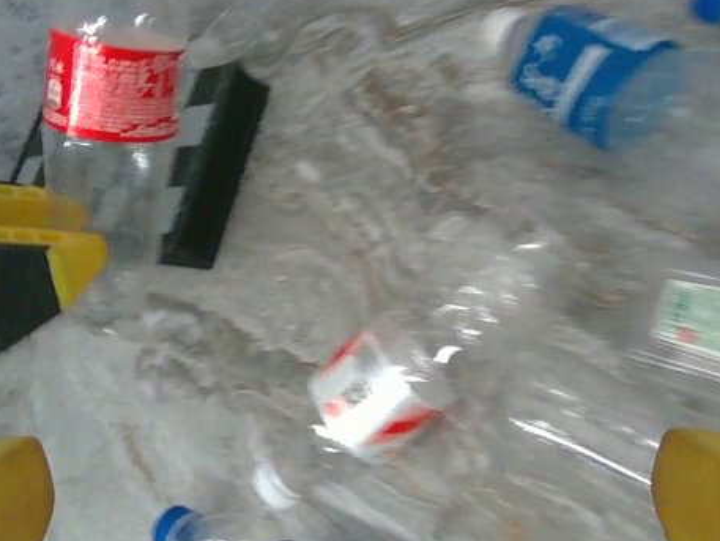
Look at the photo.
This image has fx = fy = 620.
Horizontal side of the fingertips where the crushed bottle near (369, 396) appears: right
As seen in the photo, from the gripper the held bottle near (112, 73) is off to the left.
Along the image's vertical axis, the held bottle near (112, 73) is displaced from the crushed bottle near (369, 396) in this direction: up.
